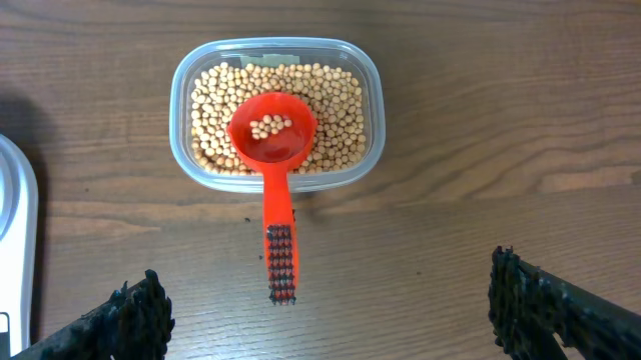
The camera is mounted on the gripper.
(1) Estimate how much forward motion is left before the fingertips draw even with the bowl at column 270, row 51. Tell me briefly.
Solution: About 20.4 cm.
(2) For alignment with the bowl, how much vertical motion in the tool frame does the gripper need? Tell me briefly.
Solution: Approximately 5.6 cm up.
(3) Relative to the hand, does the white scale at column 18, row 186 fall on the left or right? Tell me briefly.
Solution: Left!
(4) Question for the scene: gripper goes 8 cm ahead in its facing direction — is the white scale still beyond it? Answer yes or no.
Solution: Yes
(5) Can you see if the red scoop is left of the fingertips? Answer yes or no.
Solution: Yes
(6) From the tips of the fingers, how far forward along the approach axis is the red scoop? Tell me briefly.
Solution: Approximately 16.6 cm.
